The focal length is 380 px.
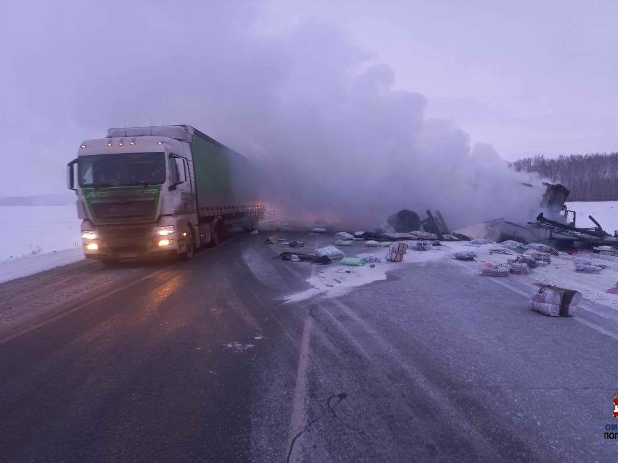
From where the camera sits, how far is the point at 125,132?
36.4 ft

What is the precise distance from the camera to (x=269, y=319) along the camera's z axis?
514 centimetres

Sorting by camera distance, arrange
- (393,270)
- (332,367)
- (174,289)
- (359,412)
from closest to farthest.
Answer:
1. (359,412)
2. (332,367)
3. (174,289)
4. (393,270)

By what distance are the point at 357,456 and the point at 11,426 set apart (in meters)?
2.55

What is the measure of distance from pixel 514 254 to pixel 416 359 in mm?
8318

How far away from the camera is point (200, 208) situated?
11.8 m

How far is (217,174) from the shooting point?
14.0 metres

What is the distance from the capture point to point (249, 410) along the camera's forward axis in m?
2.90

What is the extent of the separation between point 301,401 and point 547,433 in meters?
1.72

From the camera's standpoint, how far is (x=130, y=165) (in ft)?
30.9

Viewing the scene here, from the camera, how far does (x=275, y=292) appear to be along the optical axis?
264 inches

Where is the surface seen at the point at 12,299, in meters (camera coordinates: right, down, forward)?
(-5.28, 1.21, 6.82)

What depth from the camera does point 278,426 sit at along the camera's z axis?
8.76ft

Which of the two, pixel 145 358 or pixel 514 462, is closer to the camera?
pixel 514 462

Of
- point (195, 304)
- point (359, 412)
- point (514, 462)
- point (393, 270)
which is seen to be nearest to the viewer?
point (514, 462)

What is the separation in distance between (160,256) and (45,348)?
6111 millimetres

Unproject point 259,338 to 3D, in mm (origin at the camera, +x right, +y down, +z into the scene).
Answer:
(-571, 1244, 4425)

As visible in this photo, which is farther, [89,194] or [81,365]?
[89,194]

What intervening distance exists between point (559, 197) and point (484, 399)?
15780mm

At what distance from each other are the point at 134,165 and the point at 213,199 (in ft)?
13.4

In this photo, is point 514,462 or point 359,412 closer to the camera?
point 514,462

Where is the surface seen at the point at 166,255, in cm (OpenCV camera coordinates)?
(-371, 63, 994)

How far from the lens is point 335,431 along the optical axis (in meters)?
2.61
